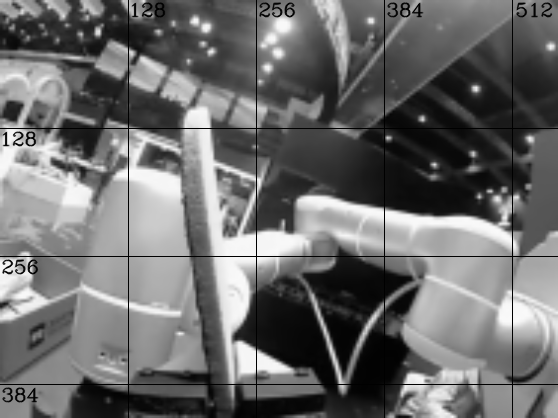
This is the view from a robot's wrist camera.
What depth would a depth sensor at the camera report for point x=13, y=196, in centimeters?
328
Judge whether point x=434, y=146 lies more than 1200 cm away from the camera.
No.
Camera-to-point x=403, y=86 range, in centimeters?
455
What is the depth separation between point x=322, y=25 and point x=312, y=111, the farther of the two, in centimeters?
222
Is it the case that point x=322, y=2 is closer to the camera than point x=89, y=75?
Yes.
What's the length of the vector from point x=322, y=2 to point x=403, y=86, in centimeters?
198
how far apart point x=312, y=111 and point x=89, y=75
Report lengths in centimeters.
574
